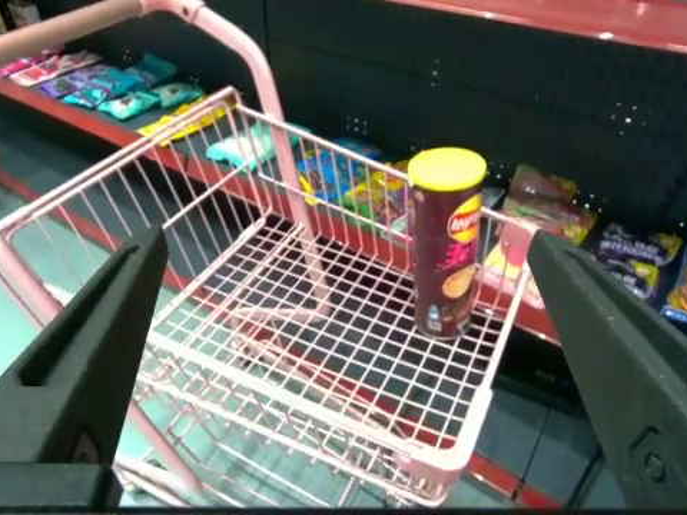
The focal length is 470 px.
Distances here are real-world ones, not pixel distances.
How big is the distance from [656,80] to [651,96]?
0.024m

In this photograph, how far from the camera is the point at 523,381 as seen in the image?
1.020 meters

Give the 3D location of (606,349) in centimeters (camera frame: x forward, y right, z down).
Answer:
(9.5, 5.2, 1.8)

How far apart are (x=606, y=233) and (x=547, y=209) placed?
101mm

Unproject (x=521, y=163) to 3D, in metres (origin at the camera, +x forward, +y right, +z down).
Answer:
(0.900, 0.335, -0.176)

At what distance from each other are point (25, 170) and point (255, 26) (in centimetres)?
131.5

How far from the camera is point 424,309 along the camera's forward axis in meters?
0.527

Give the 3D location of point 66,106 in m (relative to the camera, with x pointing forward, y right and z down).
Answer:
(1.183, -0.717, -0.392)

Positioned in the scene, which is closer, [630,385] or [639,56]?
[630,385]

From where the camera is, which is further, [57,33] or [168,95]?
[168,95]

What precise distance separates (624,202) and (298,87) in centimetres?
69.0

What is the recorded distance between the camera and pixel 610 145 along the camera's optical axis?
80.5 cm

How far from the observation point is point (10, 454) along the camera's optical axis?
6.3 cm

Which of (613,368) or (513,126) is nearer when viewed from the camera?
(613,368)

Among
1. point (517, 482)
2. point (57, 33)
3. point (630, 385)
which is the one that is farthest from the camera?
point (517, 482)

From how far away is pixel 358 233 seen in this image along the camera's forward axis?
2.679 feet

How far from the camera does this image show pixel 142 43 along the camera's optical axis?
4.152 ft

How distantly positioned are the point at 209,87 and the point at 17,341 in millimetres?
895

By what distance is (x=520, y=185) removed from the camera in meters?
0.917

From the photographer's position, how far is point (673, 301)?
0.683 metres

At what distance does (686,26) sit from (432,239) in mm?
295

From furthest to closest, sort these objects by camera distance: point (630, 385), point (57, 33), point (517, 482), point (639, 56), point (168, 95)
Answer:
point (168, 95)
point (517, 482)
point (639, 56)
point (57, 33)
point (630, 385)

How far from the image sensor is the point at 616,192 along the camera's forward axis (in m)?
0.843
